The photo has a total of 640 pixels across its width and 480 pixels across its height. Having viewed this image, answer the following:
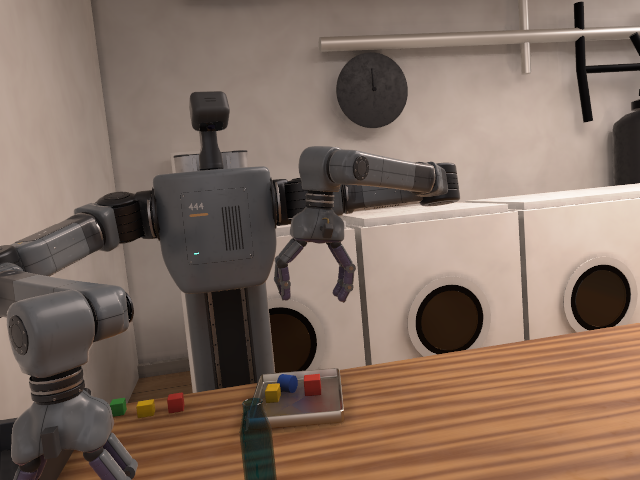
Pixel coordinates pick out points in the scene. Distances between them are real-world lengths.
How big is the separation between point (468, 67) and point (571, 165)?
1.187m

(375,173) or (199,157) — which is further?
(199,157)

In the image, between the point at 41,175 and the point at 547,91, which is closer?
the point at 41,175

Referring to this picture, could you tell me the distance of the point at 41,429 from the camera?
590 millimetres

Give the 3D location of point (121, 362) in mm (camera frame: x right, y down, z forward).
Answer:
(-1222, 754, 3101)

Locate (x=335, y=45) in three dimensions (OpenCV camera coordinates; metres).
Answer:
(0.108, -1.356, 3.512)

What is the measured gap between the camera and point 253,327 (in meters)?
1.477

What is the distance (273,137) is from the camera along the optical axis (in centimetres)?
364.8

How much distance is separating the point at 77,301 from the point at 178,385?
296.3 cm

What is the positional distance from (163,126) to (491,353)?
2.938 metres

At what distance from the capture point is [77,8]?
2.971 metres

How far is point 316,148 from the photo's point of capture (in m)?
1.015

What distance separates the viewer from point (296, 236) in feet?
3.331

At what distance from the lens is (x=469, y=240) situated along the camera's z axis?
98.03 inches

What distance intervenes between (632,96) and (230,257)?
166.81 inches

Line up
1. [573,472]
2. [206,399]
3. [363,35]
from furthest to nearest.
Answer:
1. [363,35]
2. [206,399]
3. [573,472]

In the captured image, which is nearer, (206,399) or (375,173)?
(375,173)

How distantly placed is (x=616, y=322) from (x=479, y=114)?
1924 millimetres

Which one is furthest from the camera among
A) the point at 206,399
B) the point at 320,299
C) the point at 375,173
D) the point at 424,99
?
the point at 424,99

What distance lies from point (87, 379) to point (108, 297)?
2006 mm

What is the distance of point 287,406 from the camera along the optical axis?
1.002 metres

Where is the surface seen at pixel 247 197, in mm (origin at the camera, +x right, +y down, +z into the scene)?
(-180, -106, 1252)

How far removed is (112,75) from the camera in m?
3.410
